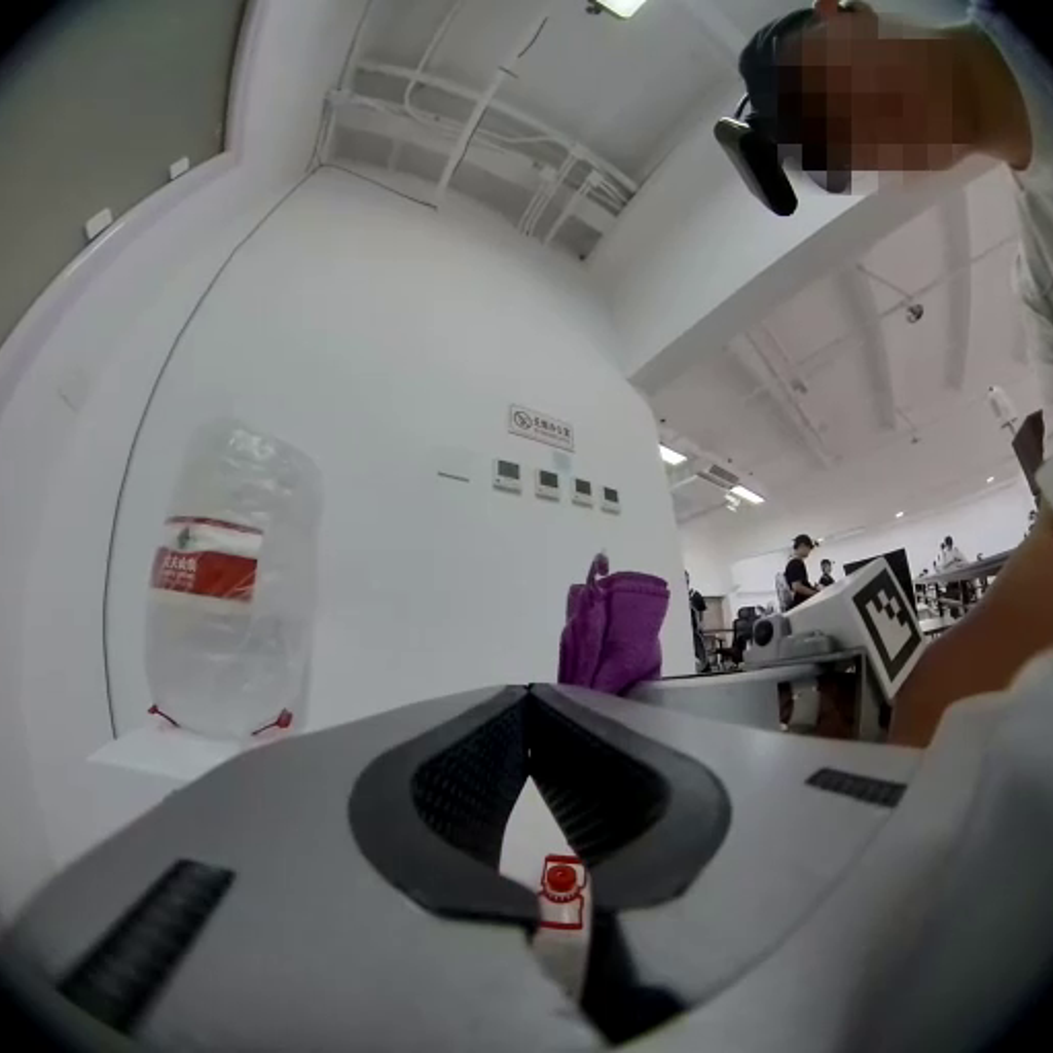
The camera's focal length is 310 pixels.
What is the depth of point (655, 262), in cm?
132.3
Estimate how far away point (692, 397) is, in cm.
314.8
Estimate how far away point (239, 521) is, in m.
0.328
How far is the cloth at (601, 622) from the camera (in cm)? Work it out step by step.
True span ≈ 4.5 cm
Opposite edges: (566, 616), (659, 633)
Span in pixels = √((659 − 566)² + (633 − 616)²) = 95 px
Distance from the camera = focal length × true span / span in pixels = 310 × 4.5 / 95 = 14.7 cm
